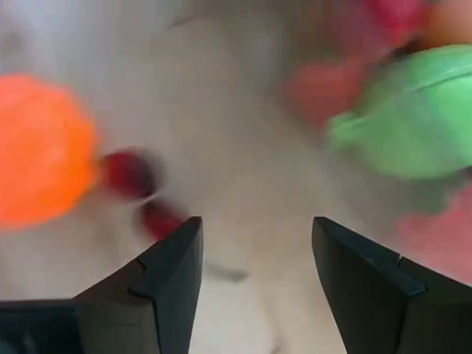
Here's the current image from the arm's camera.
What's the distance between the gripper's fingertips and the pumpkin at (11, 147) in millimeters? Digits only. 86
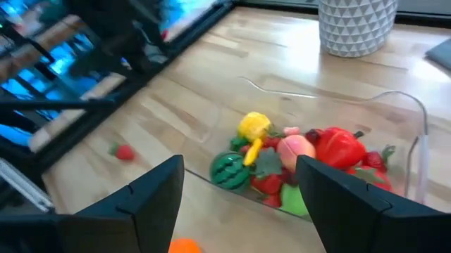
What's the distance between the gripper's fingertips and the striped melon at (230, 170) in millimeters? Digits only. 215
